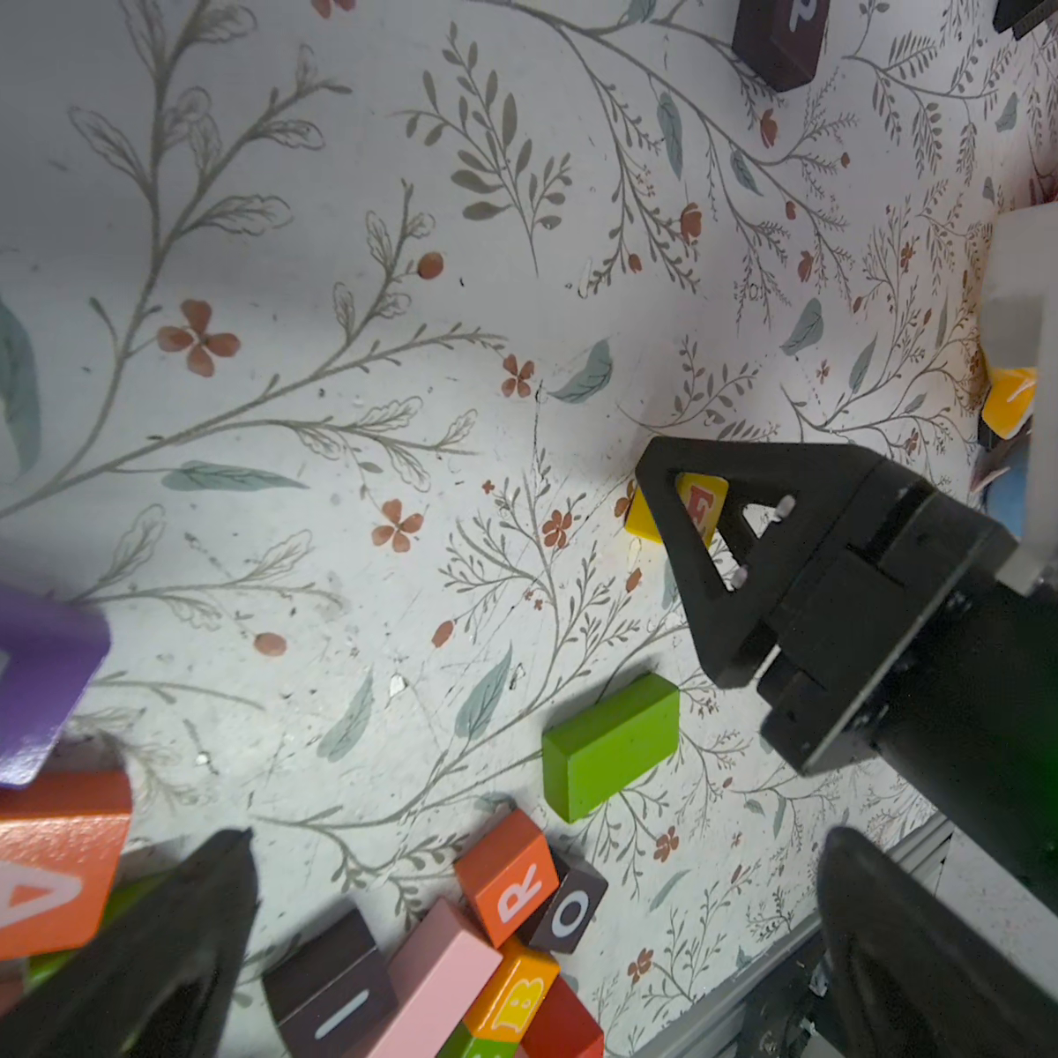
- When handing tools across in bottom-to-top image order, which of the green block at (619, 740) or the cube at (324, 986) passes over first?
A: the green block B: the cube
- B
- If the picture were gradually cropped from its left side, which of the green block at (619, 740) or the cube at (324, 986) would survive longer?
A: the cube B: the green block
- B
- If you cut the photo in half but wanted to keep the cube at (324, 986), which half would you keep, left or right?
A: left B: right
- A
